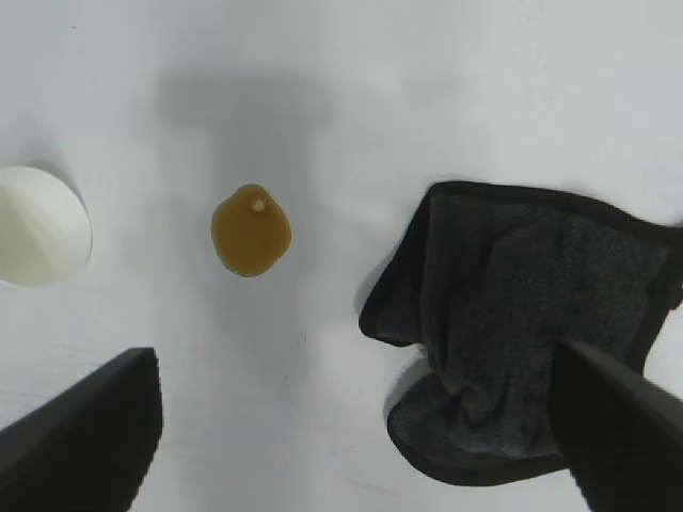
<question>Give the depth of pixel [576, 213] relative to the camera. I need it in inches. Roughly is fine. Number only.</question>
<answer>9</answer>
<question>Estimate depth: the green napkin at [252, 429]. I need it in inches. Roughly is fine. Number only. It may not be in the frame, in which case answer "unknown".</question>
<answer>unknown</answer>
<question>Pixel [311, 76]: more than 5 inches from the lens or not? Reply YES or NO.</question>
<answer>YES.</answer>
<question>Estimate depth: the cup. I need it in inches. Roughly is fine. Number only. It may not be in the frame, in which case answer "unknown".</question>
<answer>13</answer>
